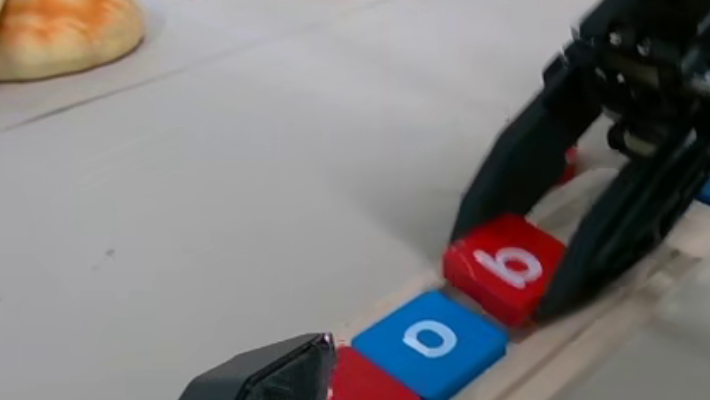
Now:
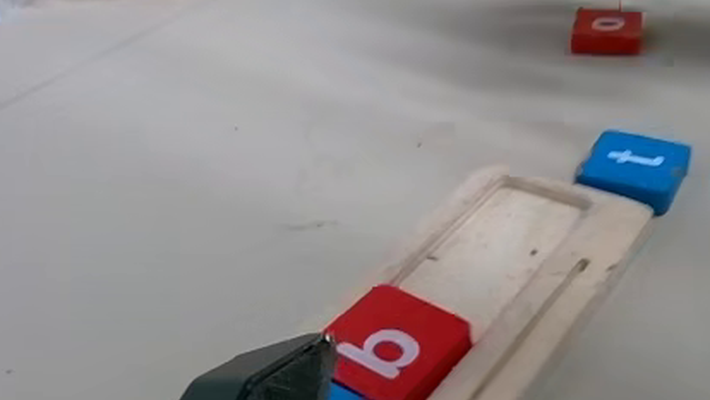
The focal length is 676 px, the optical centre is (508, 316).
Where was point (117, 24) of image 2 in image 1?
[300, 11]
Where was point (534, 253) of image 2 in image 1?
hidden
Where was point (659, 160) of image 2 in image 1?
out of view
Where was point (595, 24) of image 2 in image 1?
out of view
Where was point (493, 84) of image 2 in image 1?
hidden
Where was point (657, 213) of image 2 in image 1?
out of view
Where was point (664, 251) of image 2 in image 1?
out of view
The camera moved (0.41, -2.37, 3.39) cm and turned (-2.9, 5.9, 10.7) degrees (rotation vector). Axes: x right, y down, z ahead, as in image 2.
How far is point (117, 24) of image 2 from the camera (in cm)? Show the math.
Same point in image 1: (300, 11)
Lens distortion: too large to triangulate
Depth ≈ 36.4 cm
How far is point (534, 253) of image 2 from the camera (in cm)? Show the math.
Same point in image 1: hidden, so can't triangulate
Depth ≈ 19.8 cm
